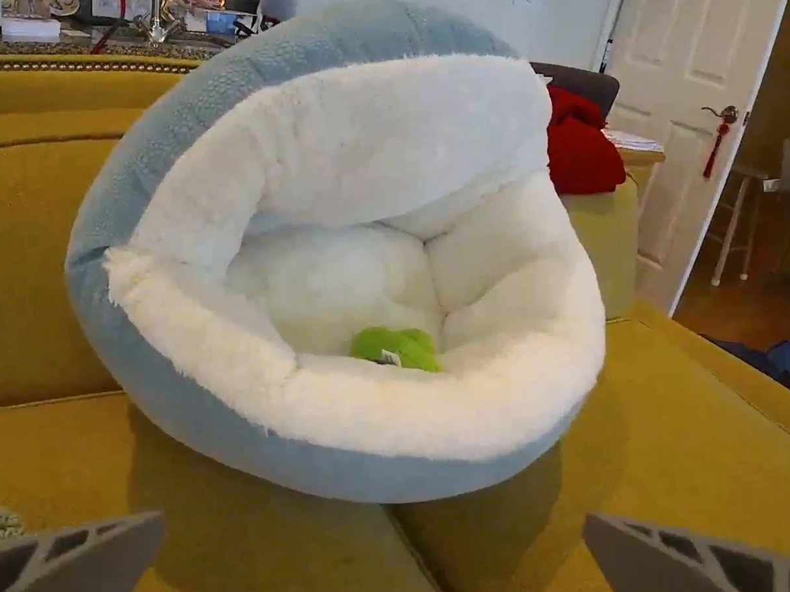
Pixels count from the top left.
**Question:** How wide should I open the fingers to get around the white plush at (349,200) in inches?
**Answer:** 9.6 inches.

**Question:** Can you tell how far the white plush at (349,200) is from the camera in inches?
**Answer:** 19.0 inches.

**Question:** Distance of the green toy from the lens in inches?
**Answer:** 20.2 inches.

